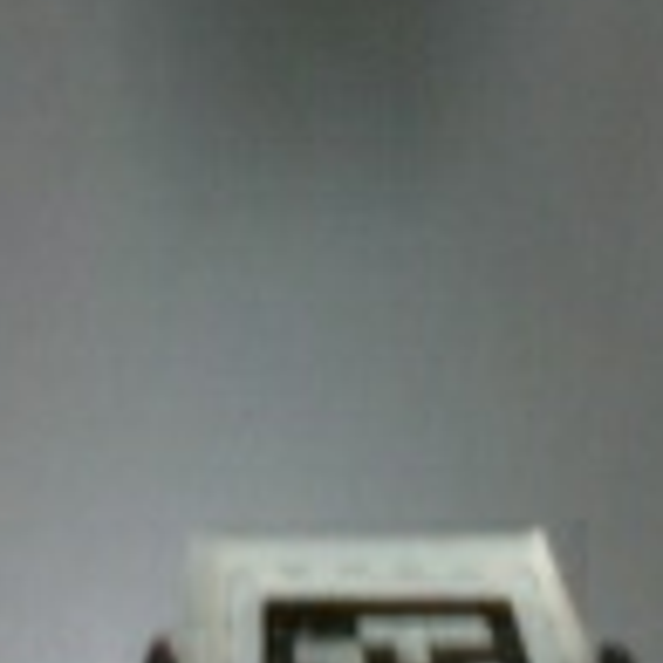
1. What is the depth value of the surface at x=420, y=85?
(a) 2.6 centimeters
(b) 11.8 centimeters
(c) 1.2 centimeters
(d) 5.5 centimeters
(b) 11.8 centimeters
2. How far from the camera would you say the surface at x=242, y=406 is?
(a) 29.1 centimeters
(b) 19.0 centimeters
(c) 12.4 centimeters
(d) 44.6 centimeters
(c) 12.4 centimeters
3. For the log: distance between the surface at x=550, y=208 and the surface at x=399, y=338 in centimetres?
1.9 centimeters
